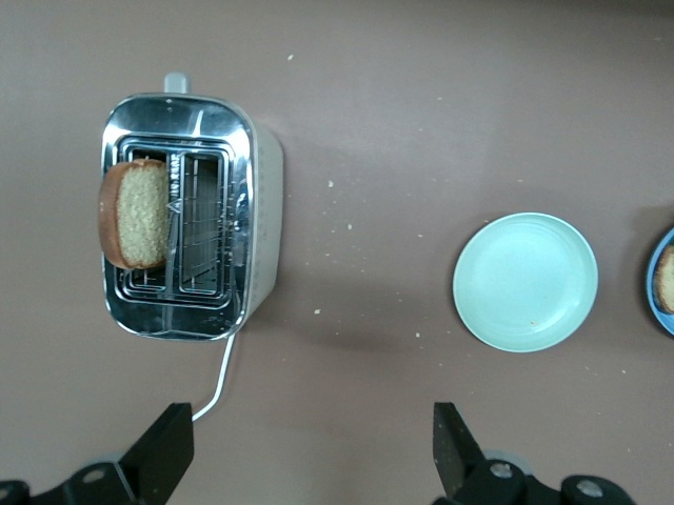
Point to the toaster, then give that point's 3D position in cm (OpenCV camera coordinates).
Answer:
(258, 188), at (-8.2, -6.8, 40.9)

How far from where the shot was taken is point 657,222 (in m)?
0.563

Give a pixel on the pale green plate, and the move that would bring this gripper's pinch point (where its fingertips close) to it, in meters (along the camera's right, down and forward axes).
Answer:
(524,281), offset (0.271, -0.028, 0.409)

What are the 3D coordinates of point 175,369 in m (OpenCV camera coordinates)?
(-0.251, 0.171, 0.617)

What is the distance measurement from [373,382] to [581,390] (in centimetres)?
31.1

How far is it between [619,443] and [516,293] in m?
0.293

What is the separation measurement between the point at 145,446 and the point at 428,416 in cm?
56.5

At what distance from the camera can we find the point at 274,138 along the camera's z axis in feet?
1.751

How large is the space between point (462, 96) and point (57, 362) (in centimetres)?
71.2

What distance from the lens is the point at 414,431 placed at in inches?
24.44

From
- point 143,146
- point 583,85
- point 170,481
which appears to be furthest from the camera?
point 583,85

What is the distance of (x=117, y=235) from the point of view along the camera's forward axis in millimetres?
360

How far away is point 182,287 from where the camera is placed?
1.355 ft

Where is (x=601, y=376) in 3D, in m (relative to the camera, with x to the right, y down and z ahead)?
(0.388, 0.177, 0.599)

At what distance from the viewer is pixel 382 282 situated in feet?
1.925

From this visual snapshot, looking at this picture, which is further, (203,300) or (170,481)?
(203,300)

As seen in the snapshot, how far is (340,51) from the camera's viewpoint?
0.541 m

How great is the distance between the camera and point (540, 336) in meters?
0.580

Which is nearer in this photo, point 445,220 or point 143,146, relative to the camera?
point 143,146
